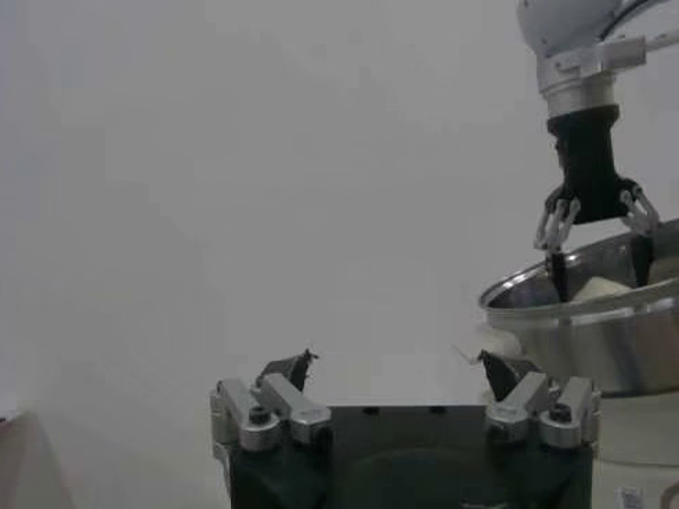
Operator: closest to cam between the spot at column 386, row 339 and the spot at column 668, row 339?
Robot: The spot at column 668, row 339
Operator: Length of the straight line joining the spot at column 224, row 195 and the spot at column 3, row 466? In cm, please.
Robot: 52.2 centimeters
Operator: Please report the distance between the lens and the spot at column 556, row 180. In cm, please.
Robot: 76.5 centimeters
Operator: camera to the spot at column 86, row 104 distance pls
In cm, please.
Robot: 69.6 centimeters
Operator: How far back from the lens is the spot at column 224, row 195? In cm, please.
Robot: 71.0 centimeters
